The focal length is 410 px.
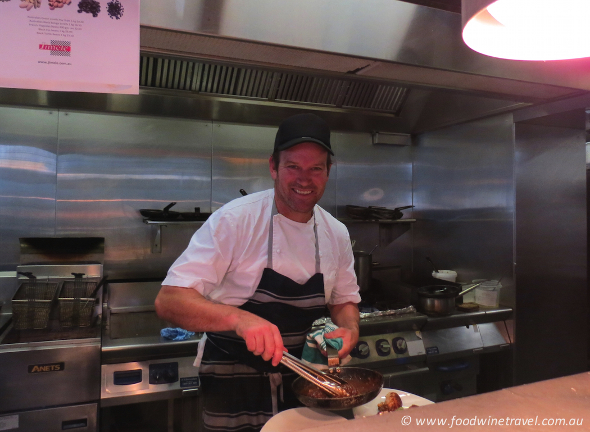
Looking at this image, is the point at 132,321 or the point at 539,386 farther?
the point at 132,321

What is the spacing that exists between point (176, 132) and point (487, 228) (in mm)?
2507

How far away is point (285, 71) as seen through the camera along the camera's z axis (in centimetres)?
167

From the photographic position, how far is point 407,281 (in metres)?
3.94

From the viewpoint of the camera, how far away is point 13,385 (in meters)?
2.04

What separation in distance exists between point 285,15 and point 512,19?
0.76 m

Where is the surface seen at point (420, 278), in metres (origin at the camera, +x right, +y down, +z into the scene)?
(1.18, 0.59, 3.90)

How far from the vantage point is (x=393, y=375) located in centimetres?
263

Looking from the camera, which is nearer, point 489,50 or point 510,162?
point 489,50

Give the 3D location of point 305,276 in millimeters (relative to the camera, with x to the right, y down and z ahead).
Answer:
(47, 259, 1776)

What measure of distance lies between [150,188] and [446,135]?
99.0 inches

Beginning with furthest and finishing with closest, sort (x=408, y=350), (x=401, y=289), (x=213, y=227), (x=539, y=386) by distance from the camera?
(x=401, y=289), (x=408, y=350), (x=213, y=227), (x=539, y=386)

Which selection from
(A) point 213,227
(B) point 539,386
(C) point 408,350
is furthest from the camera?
(C) point 408,350

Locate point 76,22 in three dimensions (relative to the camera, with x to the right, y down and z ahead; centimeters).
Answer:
(-50, -44, 94)

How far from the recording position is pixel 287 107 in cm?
325

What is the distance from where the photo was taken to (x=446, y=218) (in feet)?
11.8

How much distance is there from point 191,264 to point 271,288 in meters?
0.34

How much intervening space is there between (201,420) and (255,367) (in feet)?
3.06

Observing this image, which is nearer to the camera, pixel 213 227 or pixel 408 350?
pixel 213 227

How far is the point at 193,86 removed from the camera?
118 inches

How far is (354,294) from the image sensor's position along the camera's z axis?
196cm

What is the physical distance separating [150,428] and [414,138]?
3239mm

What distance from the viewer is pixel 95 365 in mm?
2145
